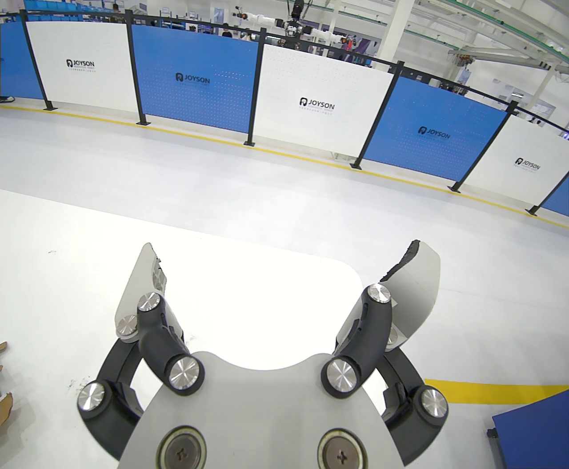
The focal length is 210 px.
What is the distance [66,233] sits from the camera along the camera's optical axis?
1.387ft

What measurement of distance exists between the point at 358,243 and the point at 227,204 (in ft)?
3.445

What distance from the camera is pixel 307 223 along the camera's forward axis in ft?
5.483

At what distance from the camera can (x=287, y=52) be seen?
2.089 meters

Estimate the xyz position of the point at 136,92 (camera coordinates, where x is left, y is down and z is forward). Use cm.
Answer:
(162.9, -158.4, 244.6)

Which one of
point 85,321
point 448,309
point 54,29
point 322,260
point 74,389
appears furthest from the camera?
point 54,29

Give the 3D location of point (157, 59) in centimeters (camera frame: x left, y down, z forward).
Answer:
(126.4, -180.1, 221.7)

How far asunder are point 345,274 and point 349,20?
16.416 ft

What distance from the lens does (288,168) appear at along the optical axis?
7.455 ft

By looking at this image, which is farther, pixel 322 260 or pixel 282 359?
pixel 322 260

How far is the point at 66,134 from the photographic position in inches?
83.36

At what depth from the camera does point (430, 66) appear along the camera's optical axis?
152.12 inches

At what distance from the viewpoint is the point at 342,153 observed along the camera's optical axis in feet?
8.837

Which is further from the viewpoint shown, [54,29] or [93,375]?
[54,29]

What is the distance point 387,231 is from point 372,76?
1.676m

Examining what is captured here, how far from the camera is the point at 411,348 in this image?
3.467 feet

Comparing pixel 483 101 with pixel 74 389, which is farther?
pixel 483 101

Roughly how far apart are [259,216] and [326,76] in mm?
1755

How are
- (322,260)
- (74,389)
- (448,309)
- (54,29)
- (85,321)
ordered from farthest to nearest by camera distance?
(54,29)
(448,309)
(322,260)
(85,321)
(74,389)

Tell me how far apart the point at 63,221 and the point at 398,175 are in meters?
3.091

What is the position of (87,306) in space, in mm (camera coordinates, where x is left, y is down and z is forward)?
(292, 126, 323)

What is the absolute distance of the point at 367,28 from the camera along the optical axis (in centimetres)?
353.9

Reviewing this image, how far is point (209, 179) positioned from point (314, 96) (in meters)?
1.518
